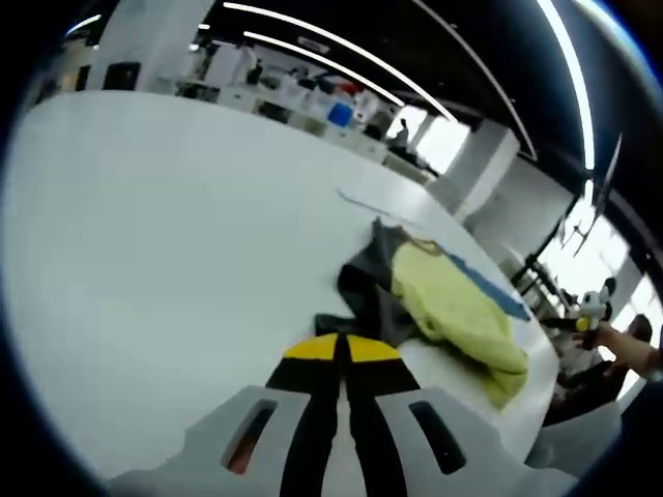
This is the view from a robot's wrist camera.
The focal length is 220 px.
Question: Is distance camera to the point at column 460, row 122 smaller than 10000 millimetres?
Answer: yes

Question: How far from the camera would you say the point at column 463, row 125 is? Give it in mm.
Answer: around 4173 millimetres

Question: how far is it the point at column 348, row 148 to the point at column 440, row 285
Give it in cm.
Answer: around 220.2 centimetres

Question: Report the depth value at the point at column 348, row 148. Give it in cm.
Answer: around 224.3 centimetres

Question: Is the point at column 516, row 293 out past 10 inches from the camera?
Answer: yes

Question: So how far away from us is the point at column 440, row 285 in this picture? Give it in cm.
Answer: around 33.6 centimetres

